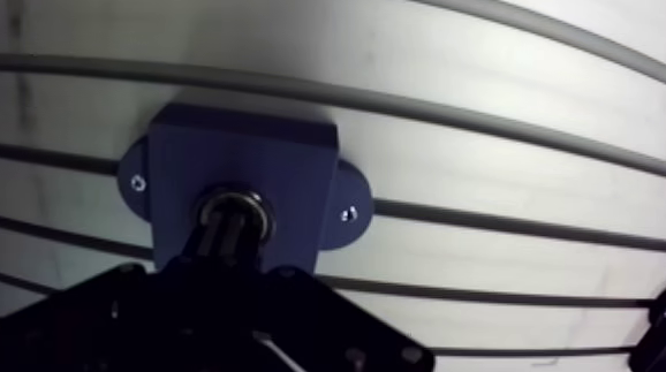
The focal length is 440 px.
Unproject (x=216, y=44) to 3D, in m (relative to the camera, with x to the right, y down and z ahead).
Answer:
(-0.047, -0.058, 0.169)

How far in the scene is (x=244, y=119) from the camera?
0.176m

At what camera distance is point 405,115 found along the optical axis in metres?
0.189

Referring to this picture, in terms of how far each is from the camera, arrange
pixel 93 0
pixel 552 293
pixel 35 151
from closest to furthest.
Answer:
pixel 93 0, pixel 35 151, pixel 552 293

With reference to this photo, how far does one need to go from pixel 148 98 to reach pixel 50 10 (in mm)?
64

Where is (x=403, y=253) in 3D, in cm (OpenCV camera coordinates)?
(3.6, 3.5, 22.2)

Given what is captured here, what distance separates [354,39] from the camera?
0.557 feet

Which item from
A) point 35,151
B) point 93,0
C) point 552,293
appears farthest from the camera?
point 552,293

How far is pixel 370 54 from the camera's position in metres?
0.173

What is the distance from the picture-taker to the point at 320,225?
18.3 cm

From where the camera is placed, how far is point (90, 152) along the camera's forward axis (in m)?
0.190

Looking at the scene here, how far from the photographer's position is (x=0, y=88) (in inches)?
6.73

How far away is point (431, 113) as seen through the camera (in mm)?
190

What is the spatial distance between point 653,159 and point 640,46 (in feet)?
0.236

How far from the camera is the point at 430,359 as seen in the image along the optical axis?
0.096 metres

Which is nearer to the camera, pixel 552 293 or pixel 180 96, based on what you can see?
pixel 180 96

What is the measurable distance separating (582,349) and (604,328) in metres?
0.025

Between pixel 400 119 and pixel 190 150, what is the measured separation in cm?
8.8

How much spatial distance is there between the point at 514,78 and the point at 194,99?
5.48 inches

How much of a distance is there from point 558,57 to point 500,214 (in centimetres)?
8.3

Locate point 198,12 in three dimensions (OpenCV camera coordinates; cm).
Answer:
(-5.3, -7.0, 16.2)

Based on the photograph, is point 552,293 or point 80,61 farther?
point 552,293

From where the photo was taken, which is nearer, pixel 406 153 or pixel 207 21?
pixel 207 21
